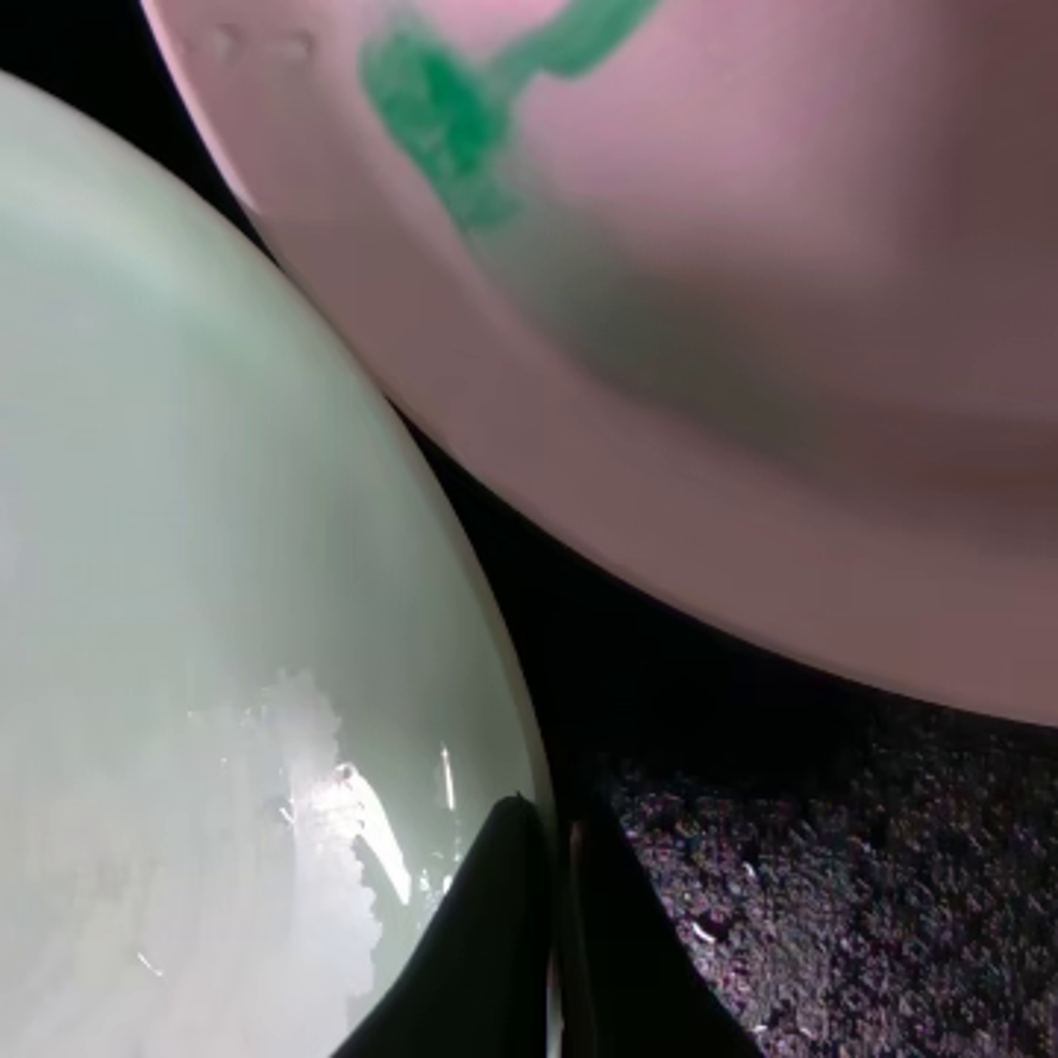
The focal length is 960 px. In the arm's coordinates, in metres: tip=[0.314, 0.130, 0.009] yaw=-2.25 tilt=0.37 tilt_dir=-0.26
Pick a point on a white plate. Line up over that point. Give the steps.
White plate: at (69, 745)
Where the gripper would land: (566, 783)
Gap right in the image ≈ -0.066 m
Gap up in the image ≈ 0.002 m
Image right, in the arm's axes = (cos(yaw), sin(yaw)) = (cos(-2.25), sin(-2.25)) = (-0.628, -0.778)
Image up, in the arm's axes = (-sin(yaw), cos(yaw)) = (0.778, -0.628)
Move = gap right * image right + gap up * image up = -0.066 * (-0.628, -0.778) + 0.002 * (0.778, -0.628) = (0.043, 0.050) m
New position = tip + move = (0.314, 0.130) + (0.043, 0.050) = (0.357, 0.180) m
Distance to move = sqrt(0.043^2 + 0.050^2) = 0.066 m
Lined up before moving (within 0.02 m)? 0.066 >= 0.02, so no
